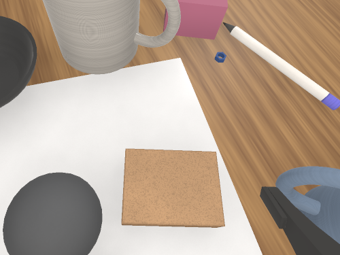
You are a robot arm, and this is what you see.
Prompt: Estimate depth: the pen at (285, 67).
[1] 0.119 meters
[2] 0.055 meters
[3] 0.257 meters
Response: 3

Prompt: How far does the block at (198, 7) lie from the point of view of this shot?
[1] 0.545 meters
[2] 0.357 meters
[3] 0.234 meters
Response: 3

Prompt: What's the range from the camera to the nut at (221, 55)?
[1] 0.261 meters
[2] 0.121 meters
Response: 1

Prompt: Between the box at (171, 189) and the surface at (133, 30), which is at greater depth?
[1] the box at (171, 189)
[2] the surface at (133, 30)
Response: 2

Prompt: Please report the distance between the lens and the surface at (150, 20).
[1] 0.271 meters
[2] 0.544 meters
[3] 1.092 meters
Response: 1

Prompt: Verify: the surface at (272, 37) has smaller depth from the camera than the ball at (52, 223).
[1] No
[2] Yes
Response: 1

